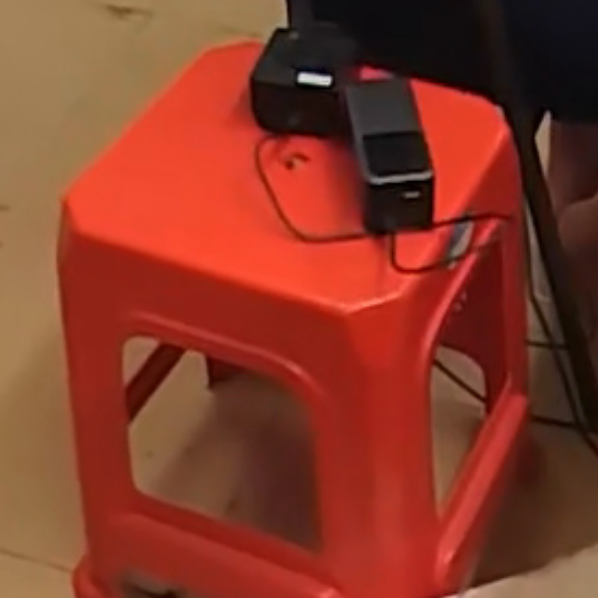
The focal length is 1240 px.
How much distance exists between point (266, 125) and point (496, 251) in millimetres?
271

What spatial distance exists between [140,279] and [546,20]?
55.9 centimetres

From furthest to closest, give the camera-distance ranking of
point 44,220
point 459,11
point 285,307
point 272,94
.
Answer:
point 44,220 > point 459,11 > point 272,94 > point 285,307

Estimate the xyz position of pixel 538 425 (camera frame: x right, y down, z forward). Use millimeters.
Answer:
(282, 147, 1441)

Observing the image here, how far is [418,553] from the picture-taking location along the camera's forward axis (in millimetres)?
1059

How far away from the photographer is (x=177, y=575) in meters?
1.184

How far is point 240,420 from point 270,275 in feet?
2.025

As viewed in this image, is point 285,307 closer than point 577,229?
Yes

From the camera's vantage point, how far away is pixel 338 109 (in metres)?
1.051

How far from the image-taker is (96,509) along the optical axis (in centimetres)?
118.8

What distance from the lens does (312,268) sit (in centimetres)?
93.7

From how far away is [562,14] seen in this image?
127.8 centimetres

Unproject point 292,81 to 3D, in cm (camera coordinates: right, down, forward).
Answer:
(-0.4, -17.7, 105.4)

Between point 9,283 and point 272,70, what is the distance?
939 millimetres

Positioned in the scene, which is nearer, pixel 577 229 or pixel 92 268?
pixel 92 268

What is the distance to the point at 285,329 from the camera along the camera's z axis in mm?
947

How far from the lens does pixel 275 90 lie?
3.446ft

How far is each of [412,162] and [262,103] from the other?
6.59 inches

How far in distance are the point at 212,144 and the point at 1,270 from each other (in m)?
0.915

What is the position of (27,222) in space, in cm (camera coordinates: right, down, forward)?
(-38.1, -10.4, 182.2)

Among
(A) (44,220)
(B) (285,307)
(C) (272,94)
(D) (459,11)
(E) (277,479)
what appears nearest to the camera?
(B) (285,307)

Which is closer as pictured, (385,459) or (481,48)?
(385,459)

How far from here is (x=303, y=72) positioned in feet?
3.447
